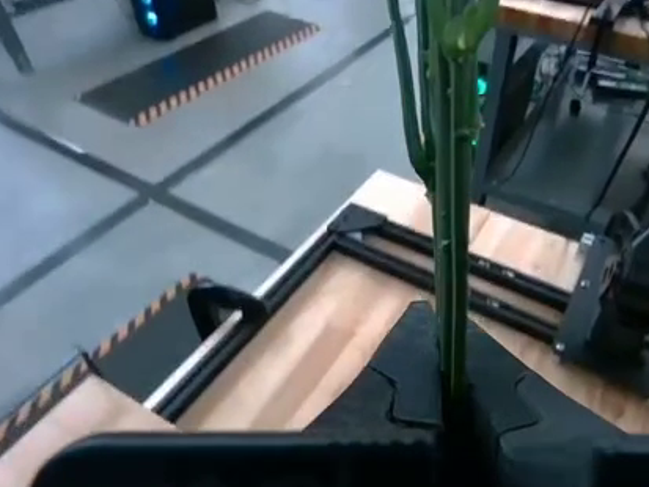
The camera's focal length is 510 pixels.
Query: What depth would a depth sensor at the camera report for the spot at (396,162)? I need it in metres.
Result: 2.33 m
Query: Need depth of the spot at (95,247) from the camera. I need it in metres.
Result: 2.06 m
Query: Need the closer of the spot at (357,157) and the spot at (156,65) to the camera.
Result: the spot at (357,157)
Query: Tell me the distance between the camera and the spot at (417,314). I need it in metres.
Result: 0.10 m
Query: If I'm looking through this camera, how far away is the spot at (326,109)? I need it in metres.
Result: 2.73 m
